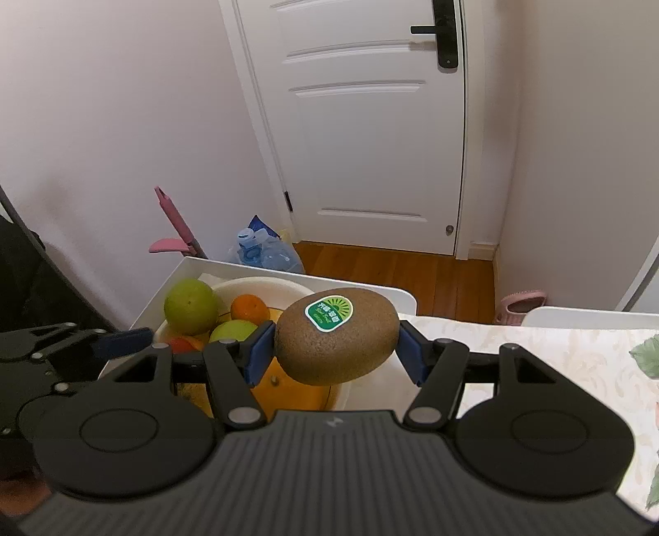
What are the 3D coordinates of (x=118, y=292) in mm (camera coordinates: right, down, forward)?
(-569, 104, 664)

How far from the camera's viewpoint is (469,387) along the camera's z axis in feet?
0.710

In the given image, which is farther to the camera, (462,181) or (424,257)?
(424,257)

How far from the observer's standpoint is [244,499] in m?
0.034

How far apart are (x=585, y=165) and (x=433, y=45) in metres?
0.628

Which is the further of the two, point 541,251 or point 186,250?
point 541,251

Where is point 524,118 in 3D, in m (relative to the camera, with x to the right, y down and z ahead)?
(0.597, -0.423, 0.752)

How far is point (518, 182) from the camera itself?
872mm

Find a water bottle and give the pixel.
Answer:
(264, 249)

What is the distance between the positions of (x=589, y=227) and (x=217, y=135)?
109.0cm

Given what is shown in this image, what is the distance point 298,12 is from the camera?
2.591 ft

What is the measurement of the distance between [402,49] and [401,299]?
34.66 inches

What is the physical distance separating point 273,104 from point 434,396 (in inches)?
47.35

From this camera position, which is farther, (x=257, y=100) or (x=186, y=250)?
(x=257, y=100)

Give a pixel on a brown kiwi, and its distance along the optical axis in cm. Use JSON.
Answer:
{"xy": [338, 336], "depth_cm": 11.6}

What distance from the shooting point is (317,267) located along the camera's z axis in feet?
4.670

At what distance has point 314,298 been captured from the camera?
0.132m

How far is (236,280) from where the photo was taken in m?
0.305

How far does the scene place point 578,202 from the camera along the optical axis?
16.62 inches
